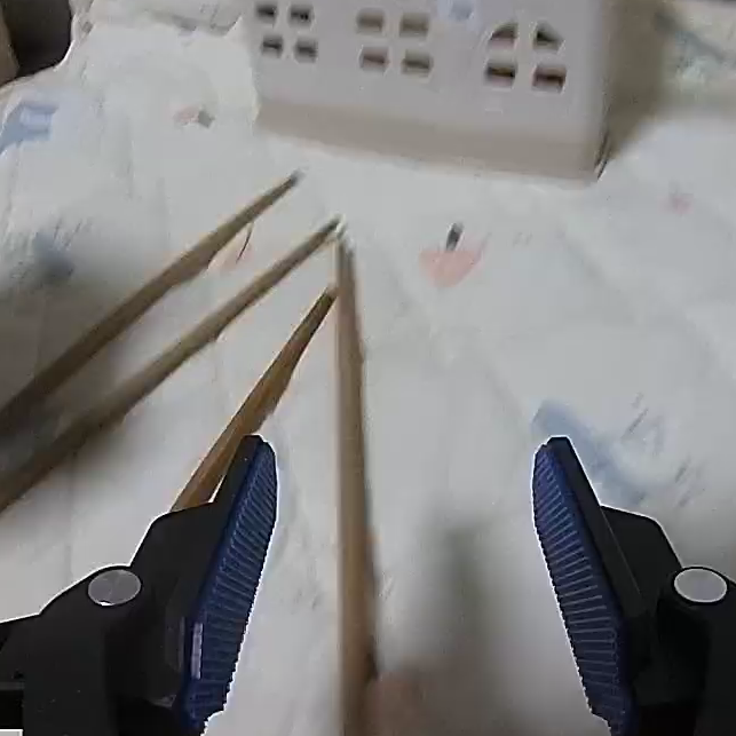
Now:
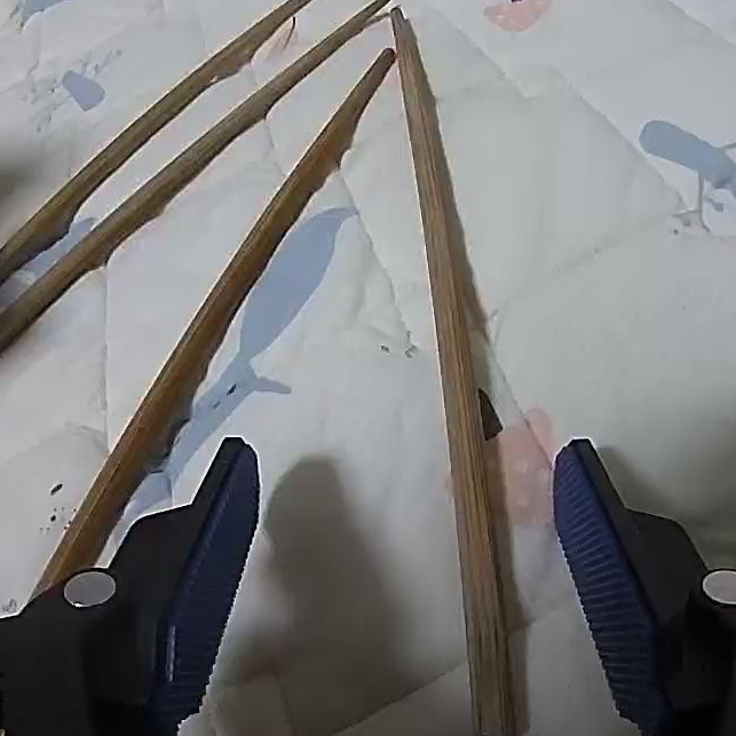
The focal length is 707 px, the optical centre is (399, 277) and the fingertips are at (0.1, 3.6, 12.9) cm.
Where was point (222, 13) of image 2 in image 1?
[187, 200]
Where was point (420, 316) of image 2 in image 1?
[328, 572]
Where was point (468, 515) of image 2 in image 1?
out of view
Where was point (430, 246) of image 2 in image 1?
[344, 509]
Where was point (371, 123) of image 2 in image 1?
[307, 368]
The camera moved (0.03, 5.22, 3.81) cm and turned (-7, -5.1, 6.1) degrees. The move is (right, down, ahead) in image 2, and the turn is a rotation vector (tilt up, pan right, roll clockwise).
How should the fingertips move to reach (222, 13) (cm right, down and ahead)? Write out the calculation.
In image 1: (187, 200)
Lens distortion: too large to triangulate
Depth ≈ 30.1 cm
Right of the camera ≈ -8.1 cm
Down from the camera ≈ -12.1 cm
Offset = (right, down, depth) - fingertips = (-8.1, -12.1, 30.1) - (0.1, 3.6, 12.9) = (-8.2, -15.7, 17.2) cm
Between the fingers? no
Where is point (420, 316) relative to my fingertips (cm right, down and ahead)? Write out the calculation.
In image 1: (328, 572)
Lens distortion: too large to triangulate
Depth ≈ 16.0 cm
Right of the camera = (x - centre x) * depth / focal length = (420 - 399) * 16.0 / 707 = 0.5 cm
Down from the camera = (y - centre y) * depth / focal length = (316 - 277) * 16.0 / 707 = 0.9 cm
Offset = (right, down, depth) - fingertips = (0.5, 0.9, 16.0) - (0.1, 3.6, 12.9) = (0.4, -2.7, 3.1) cm
Between the fingers? no
